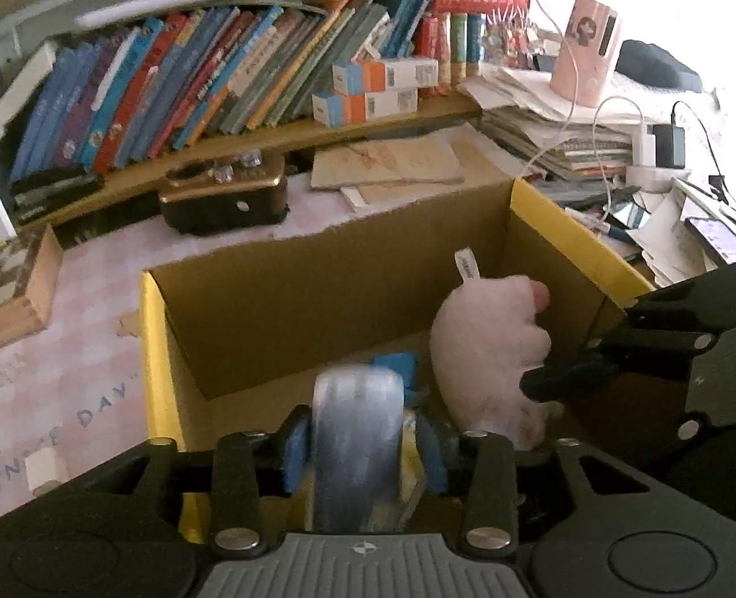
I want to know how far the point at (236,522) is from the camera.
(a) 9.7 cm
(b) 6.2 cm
(b) 6.2 cm
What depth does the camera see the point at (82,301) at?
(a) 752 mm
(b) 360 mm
(b) 360 mm
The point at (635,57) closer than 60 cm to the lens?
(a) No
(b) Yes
(a) No
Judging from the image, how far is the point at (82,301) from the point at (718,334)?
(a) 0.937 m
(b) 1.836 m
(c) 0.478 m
(c) 0.478 m
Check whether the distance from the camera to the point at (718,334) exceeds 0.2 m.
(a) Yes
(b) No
(b) No
